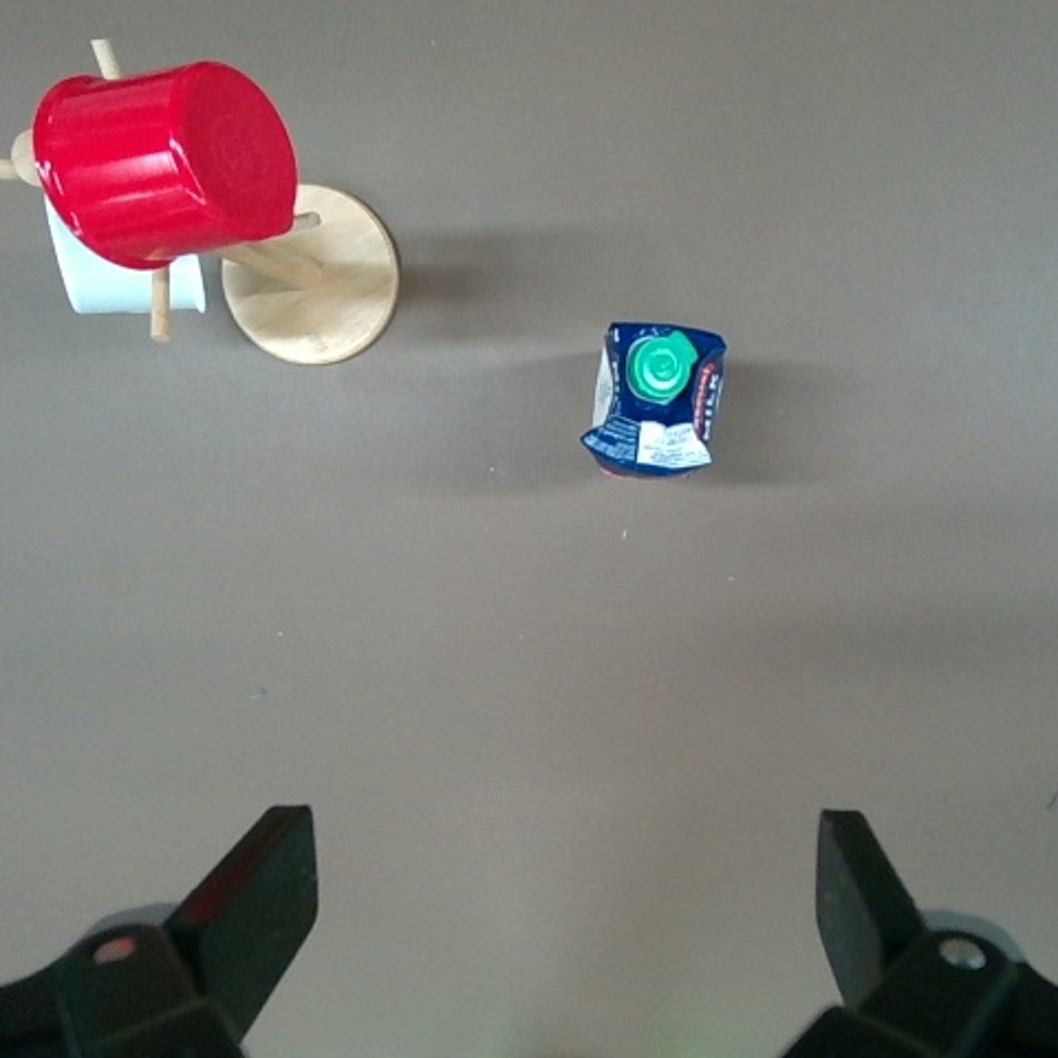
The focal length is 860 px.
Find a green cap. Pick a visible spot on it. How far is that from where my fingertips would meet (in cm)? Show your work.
Where the fingertips would meet: pixel (566, 861), depth ≈ 16.4 cm
Green cap: pixel (664, 358), depth ≈ 42.9 cm
Forward = object depth - fingertip depth = 42.9 - 16.4 = 26.5 cm
Right of the fingertips ≈ 3.3 cm
Down from the fingertips ≈ -15.3 cm
Total distance = √(forward² + right² + down²) = √(26.5² + 3.3² + (-15.3)²) = 30.8 cm
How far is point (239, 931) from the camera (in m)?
0.122
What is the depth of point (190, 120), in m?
0.327
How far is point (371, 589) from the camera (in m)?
0.642
